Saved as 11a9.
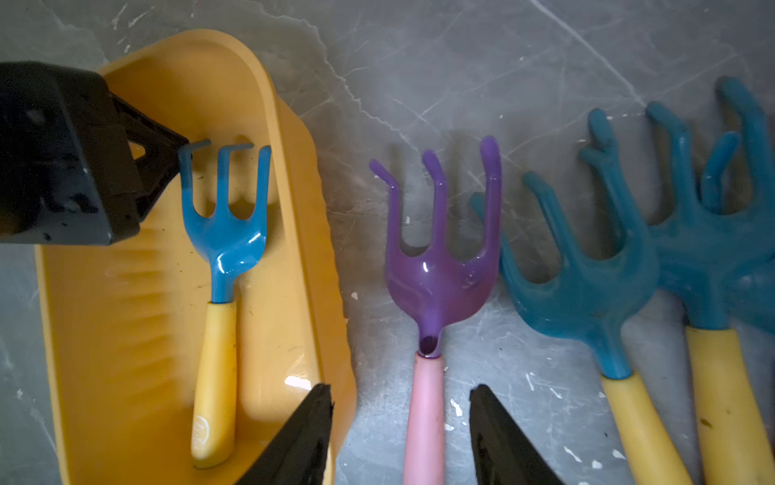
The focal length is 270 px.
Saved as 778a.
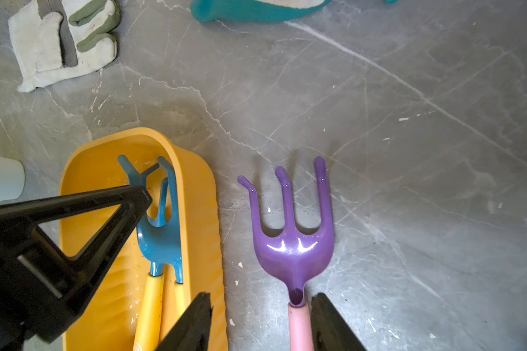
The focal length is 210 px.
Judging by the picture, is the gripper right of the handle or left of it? right
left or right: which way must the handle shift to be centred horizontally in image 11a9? left
